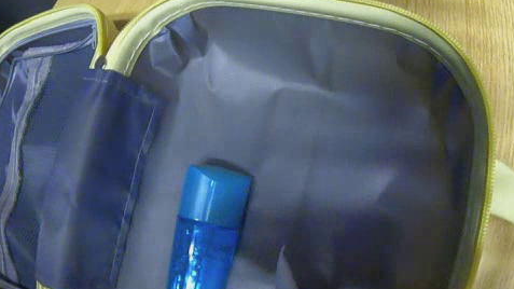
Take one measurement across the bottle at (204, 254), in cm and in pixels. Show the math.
True size ≈ 3.5 cm
Endpoints: (172, 248), (233, 261)
Apparent size = sqrt((233 - 172)^2 + (261 - 248)^2) = 62 px
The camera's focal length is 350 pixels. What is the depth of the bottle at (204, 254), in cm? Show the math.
Depth = focal length * true size / apparent size = 350 * 3.5 / 62 = 19.8 cm
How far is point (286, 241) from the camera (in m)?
0.19
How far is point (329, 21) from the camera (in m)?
0.17
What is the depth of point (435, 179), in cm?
17.0
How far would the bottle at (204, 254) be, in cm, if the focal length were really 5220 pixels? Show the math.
Depth = focal length * true size / apparent size = 5220 * 3.5 / 62 = 294.7 cm
